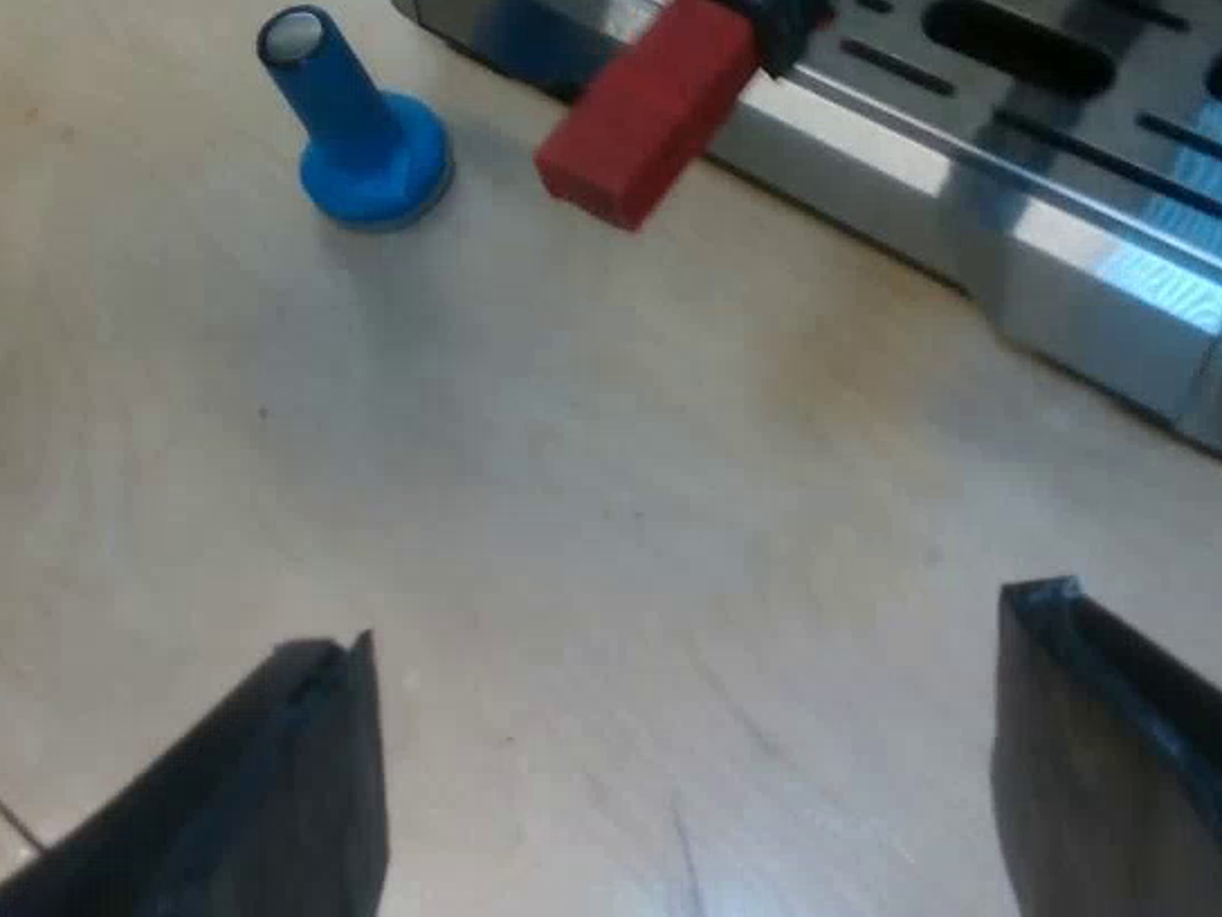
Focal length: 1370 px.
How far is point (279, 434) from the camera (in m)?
0.43
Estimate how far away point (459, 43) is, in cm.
47.6
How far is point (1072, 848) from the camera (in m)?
0.10
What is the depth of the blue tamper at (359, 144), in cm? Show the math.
Real size ≈ 7.3 cm
Endpoints: (258, 50), (428, 208)
Size in pixels = √((428 - 258)² + (208 - 50)²) = 232 px
Distance = focal length · real size / size in pixels = 1370 · 7.3 / 232 = 43.1 cm
